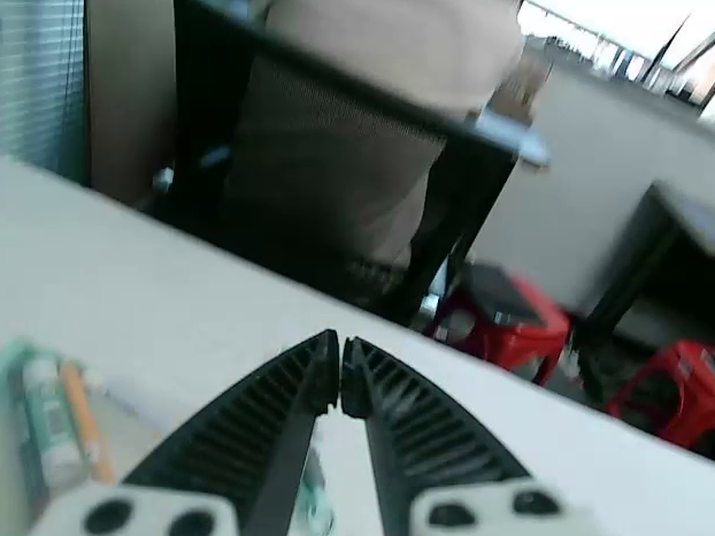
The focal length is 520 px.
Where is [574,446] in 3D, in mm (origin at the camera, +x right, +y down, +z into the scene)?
(225, 186, 538)

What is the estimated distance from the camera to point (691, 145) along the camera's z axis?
2.042 meters

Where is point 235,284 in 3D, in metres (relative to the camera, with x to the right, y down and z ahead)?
(-0.127, 0.017, 0.540)

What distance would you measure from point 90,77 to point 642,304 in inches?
85.57

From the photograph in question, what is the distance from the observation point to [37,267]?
0.461 m

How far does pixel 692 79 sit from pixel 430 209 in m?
1.859

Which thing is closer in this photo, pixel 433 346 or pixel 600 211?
pixel 433 346

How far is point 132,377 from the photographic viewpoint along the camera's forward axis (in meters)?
0.403

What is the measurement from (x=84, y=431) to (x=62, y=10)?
92.0 cm

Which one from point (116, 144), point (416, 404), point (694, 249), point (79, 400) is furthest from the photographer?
point (694, 249)

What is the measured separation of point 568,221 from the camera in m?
2.272

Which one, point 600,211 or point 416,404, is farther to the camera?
point 600,211

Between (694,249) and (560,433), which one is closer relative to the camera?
(560,433)

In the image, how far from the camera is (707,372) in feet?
5.362

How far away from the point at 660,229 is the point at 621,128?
460 mm

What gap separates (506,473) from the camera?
8.5cm

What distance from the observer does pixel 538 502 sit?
7.5 centimetres

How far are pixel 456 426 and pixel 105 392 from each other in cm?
35.8

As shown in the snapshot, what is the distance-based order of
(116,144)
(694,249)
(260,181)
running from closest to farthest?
1. (260,181)
2. (116,144)
3. (694,249)

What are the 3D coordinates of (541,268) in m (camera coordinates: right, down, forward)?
(0.856, 0.003, 2.391)

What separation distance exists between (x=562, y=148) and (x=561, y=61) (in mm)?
342

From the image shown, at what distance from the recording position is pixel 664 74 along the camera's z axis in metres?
2.003

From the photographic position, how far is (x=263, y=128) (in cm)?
70.1
